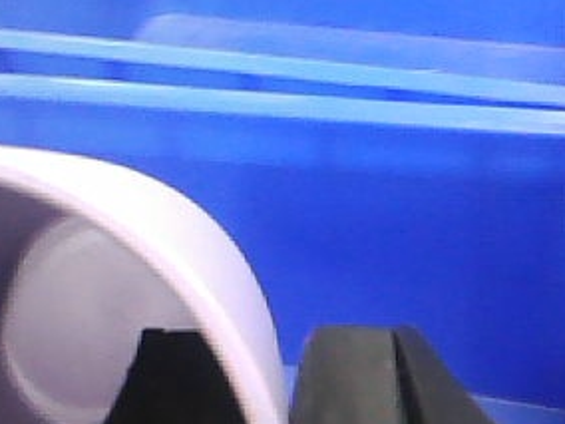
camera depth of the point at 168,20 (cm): 77.4
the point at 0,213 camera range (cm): 16.3
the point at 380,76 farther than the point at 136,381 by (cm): 31.2
